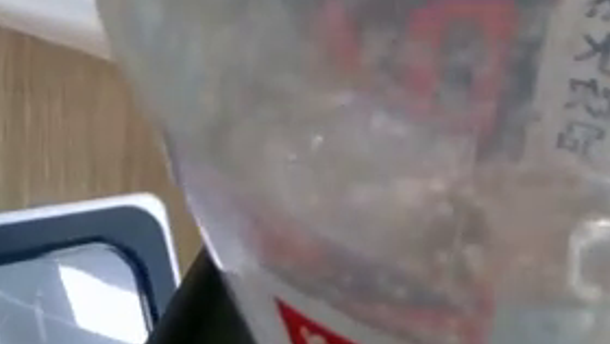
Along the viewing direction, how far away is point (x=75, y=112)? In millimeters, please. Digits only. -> 314
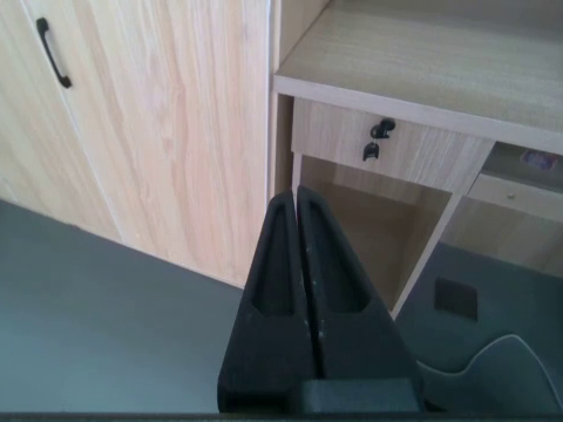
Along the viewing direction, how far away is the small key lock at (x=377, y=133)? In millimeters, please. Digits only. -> 575
